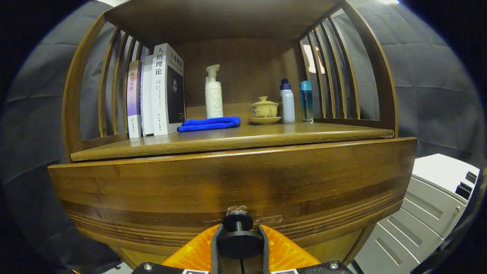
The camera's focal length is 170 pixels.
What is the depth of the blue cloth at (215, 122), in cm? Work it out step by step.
Actual span ~ 14.0 cm
Edges: (179, 126), (240, 121)
Apparent span = sqrt((240 - 179)**2 + (126 - 121)**2) = 61 px
Depth = focal length * actual span / apparent span = 170 * 14.0 / 61 = 39.0 cm
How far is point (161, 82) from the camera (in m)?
0.311
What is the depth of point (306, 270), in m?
0.064
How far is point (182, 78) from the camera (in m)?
0.447
